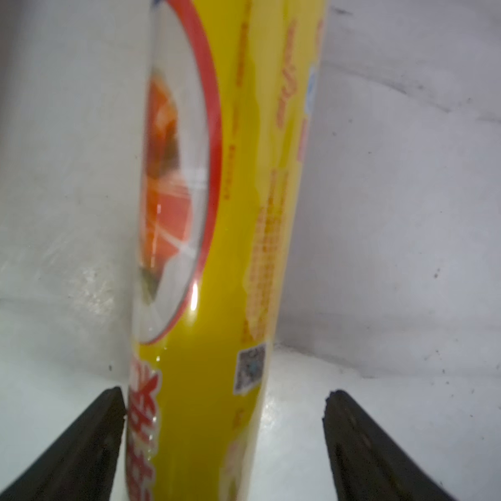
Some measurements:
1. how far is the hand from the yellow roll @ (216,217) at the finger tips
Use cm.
6.6
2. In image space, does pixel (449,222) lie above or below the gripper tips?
above
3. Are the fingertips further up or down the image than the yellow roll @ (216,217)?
down
